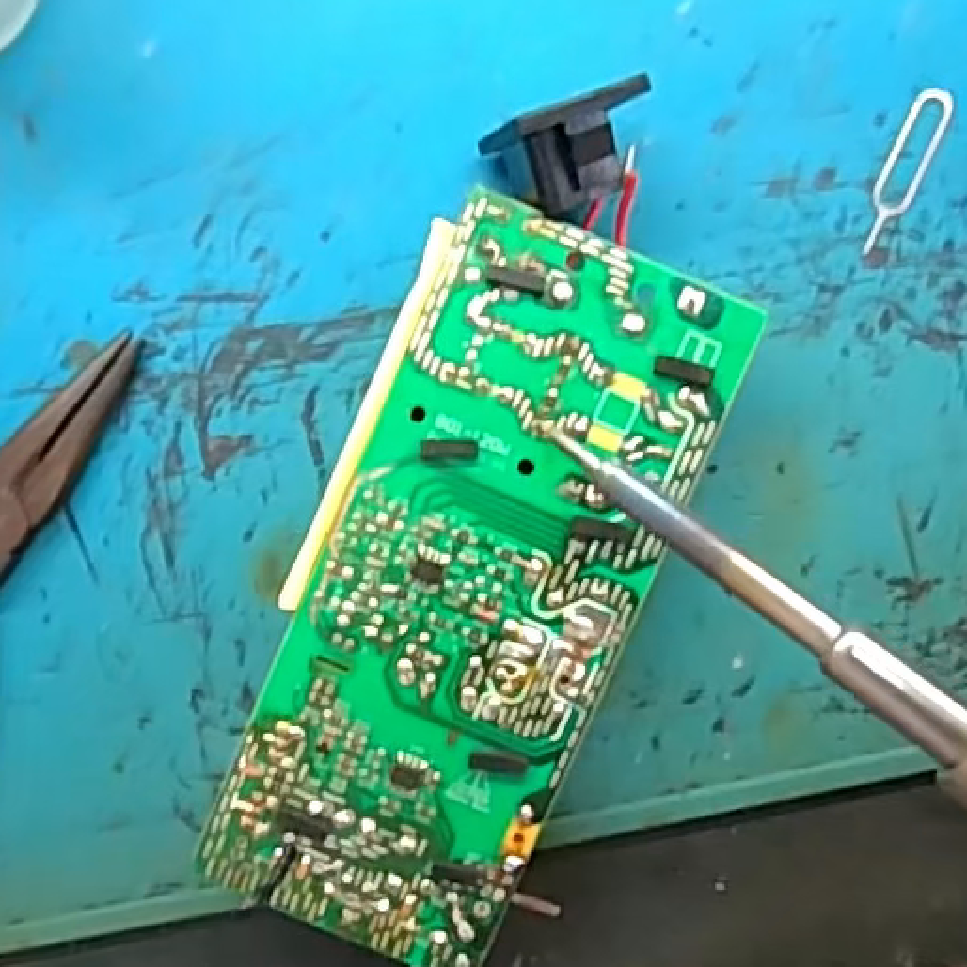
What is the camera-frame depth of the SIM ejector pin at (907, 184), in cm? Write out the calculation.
Edges: (942, 89), (862, 256)
True size across the view ≈ 3.5 cm
Size in the image = √((942 - 862)² + (256 - 89)²) = 185 px
Focal length ≈ 1100 px
Depth = focal length × true size / size in the image = 1100 × 3.5 / 185 = 20.8 cm
